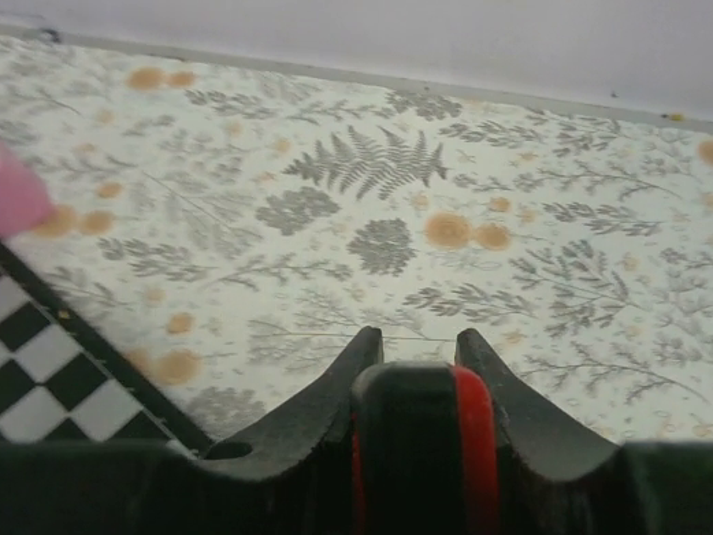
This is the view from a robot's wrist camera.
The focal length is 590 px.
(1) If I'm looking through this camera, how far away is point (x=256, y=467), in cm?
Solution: 6.7 cm
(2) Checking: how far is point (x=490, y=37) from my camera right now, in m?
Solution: 0.594 m
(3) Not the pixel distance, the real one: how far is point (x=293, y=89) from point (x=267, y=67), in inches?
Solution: 2.0 in
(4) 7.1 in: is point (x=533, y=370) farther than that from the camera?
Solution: yep
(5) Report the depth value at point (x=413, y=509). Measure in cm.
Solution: 8.5 cm
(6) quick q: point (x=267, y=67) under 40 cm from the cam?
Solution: nope
